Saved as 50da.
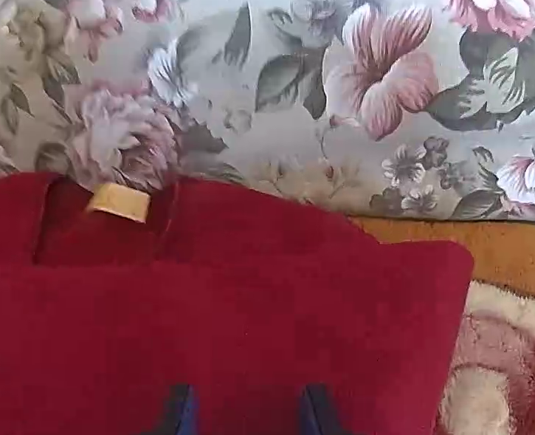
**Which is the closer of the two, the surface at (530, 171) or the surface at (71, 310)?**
The surface at (71, 310) is in front.

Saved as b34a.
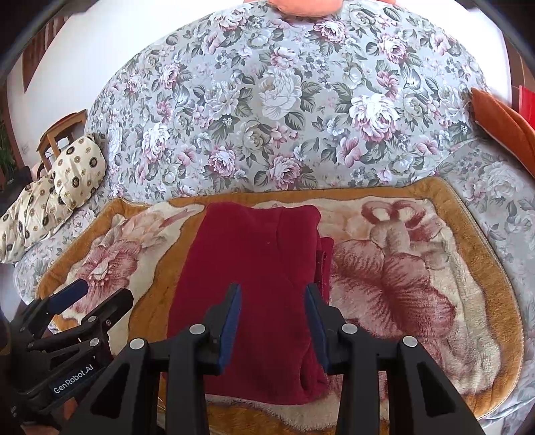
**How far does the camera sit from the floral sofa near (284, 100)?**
It's about 40.8 centimeters away.

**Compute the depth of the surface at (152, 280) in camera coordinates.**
About 32.4 centimeters.

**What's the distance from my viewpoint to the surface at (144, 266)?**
Roughly 35.9 centimeters.

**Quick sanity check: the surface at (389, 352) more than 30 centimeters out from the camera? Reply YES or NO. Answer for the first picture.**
NO

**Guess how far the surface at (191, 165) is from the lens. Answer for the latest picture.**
Roughly 50.6 centimeters.

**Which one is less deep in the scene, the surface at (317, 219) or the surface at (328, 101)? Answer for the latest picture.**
The surface at (317, 219) is closer to the camera.

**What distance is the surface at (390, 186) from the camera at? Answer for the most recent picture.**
41.4 centimeters from the camera.

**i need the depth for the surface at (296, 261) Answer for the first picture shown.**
About 18.5 centimeters from the camera.

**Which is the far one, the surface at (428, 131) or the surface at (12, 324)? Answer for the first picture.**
The surface at (428, 131) is further.

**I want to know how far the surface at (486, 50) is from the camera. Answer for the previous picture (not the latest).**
Its depth is about 20.3 centimeters.

